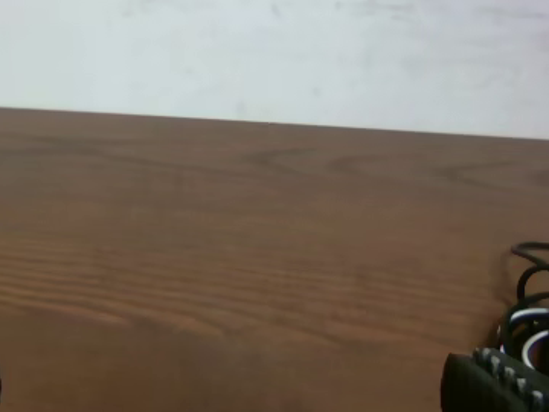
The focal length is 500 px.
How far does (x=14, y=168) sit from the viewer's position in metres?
0.483

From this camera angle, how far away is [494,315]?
1.163 feet

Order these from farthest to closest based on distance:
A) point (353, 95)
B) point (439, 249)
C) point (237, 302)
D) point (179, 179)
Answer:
point (353, 95) → point (179, 179) → point (439, 249) → point (237, 302)

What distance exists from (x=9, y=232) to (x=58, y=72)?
27.2cm

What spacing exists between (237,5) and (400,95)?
0.695 ft

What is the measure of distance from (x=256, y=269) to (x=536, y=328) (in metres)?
0.185

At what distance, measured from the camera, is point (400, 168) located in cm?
53.1

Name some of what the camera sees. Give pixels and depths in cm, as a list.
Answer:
- plain white wall (343, 19): 54.3 cm

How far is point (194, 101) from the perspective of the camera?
23.51 inches

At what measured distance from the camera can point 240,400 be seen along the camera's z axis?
0.279 meters

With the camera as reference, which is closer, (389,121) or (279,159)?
(279,159)

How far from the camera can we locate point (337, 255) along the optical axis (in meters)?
0.398

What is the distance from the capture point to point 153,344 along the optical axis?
307 mm

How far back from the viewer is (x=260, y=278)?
36.9 centimetres

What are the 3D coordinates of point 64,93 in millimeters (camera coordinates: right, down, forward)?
(-264, -141, 598)

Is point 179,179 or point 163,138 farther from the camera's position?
point 163,138

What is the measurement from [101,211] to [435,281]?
0.920ft

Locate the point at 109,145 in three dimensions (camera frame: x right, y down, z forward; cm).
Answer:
(-18.5, -6.7, 53.5)
